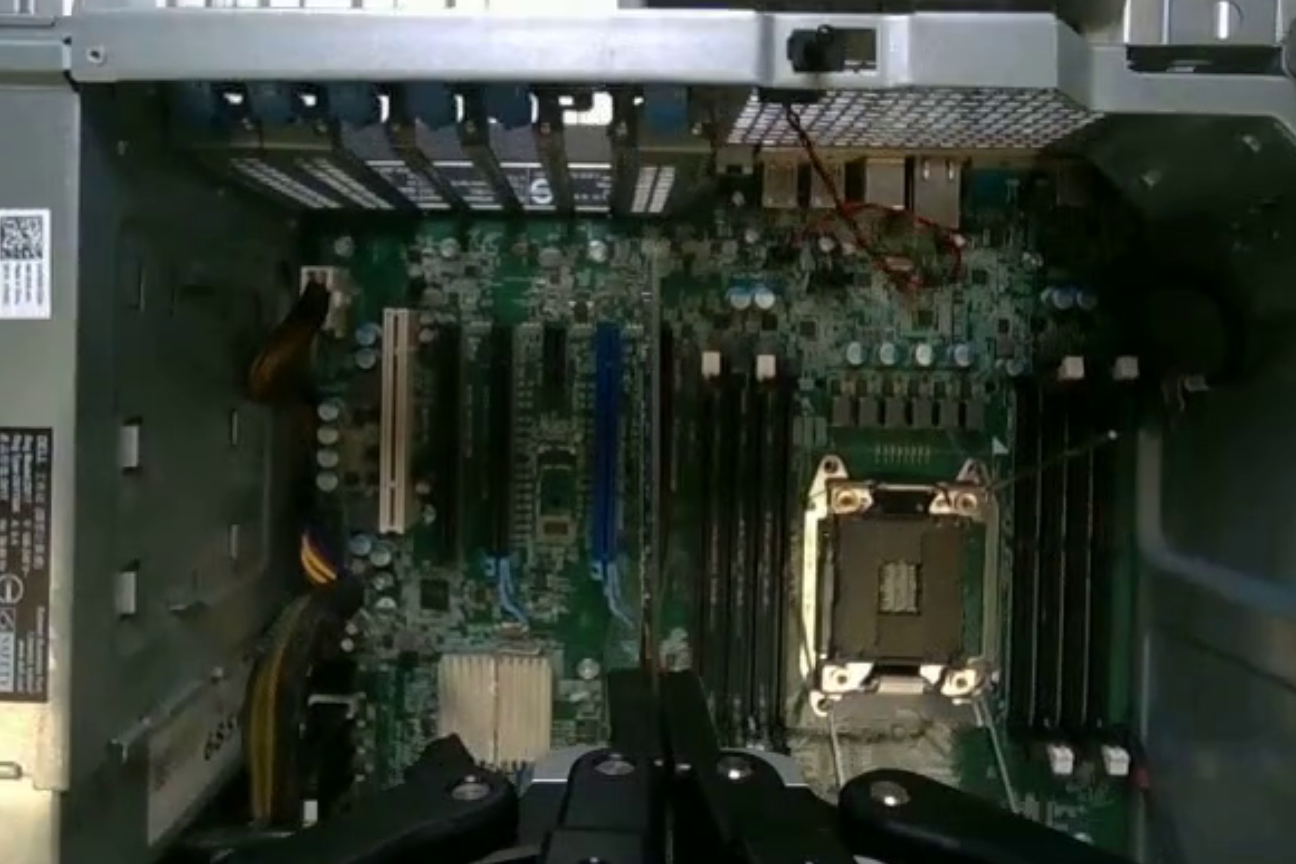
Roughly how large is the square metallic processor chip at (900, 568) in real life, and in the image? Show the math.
Real span ≈ 5.7 cm
Edge pixels: (896, 663), (903, 518)
Apparent span = sqrt((903 - 896)^2 + (663 - 518)^2) = 145 px
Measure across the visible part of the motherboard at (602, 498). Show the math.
Real span ≈ 31.4 cm
Edge pixels: (314, 497), (1112, 502)
Apparent span = sqrt((1112 - 314)^2 + (502 - 497)^2) = 798 px
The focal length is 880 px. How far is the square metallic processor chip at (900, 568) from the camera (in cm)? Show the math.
Distance from the camera = focal length * real span / apparent span = 880 * 5.7 / 145 = 34.6 cm
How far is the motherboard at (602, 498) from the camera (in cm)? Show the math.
Distance from the camera = focal length * real span / apparent span = 880 * 31.4 / 798 = 34.6 cm
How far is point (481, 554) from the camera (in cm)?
34.9
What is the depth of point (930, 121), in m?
0.266
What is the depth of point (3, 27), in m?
0.202
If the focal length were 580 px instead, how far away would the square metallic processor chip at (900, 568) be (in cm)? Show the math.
Distance from the camera = focal length * real span / apparent span = 580 * 5.7 / 145 = 22.8 cm
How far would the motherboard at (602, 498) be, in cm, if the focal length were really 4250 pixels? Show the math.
Distance from the camera = focal length * real span / apparent span = 4250 * 31.4 / 798 = 167.2 cm
